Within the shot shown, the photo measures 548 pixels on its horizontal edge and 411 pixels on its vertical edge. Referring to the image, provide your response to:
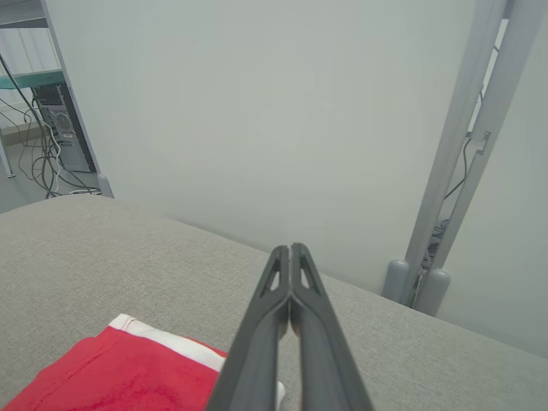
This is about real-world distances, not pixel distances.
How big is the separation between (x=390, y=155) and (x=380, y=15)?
0.681ft

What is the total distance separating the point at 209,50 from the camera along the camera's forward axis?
567mm

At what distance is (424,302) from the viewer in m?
0.534

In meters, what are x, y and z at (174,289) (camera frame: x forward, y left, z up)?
(0.330, 0.115, -0.097)

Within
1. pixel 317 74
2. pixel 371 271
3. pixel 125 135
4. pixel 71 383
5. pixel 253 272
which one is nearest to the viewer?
pixel 71 383

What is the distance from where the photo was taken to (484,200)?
422 millimetres

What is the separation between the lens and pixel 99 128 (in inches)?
34.60

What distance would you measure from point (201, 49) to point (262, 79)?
15.7 centimetres

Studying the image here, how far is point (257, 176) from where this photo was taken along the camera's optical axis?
63.1 cm

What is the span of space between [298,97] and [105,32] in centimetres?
55.3

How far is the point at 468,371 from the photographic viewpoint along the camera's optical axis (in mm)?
251

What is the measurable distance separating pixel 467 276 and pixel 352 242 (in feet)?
0.683

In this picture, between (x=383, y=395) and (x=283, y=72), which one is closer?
(x=383, y=395)

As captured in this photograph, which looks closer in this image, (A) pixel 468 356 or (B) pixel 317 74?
(A) pixel 468 356

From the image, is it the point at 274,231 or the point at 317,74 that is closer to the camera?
the point at 317,74

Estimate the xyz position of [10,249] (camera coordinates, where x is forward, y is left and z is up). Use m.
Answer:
(0.393, 0.367, -0.061)

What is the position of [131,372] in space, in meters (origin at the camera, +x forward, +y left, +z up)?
(0.197, 0.100, -0.117)

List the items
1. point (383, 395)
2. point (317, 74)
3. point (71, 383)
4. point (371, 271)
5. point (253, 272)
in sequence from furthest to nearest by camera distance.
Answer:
point (371, 271), point (317, 74), point (253, 272), point (383, 395), point (71, 383)

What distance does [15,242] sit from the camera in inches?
16.13

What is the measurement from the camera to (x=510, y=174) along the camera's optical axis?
39.1 cm

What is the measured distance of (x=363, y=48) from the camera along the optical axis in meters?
0.423

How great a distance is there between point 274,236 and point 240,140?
0.772ft

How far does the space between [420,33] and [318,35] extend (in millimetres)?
155
